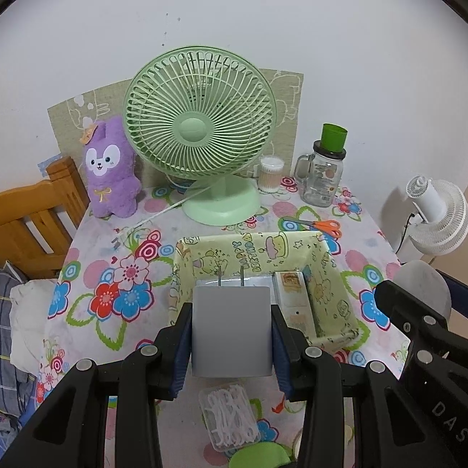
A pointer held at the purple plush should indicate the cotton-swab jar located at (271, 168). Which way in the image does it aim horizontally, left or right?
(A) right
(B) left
A
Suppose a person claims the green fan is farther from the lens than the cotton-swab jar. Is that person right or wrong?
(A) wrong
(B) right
A
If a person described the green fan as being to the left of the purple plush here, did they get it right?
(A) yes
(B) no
B
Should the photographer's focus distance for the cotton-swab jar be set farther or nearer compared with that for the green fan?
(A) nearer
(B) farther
B
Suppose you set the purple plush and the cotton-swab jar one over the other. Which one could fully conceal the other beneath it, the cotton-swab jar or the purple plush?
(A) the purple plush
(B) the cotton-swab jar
A
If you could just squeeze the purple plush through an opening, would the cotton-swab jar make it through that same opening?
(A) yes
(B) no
A
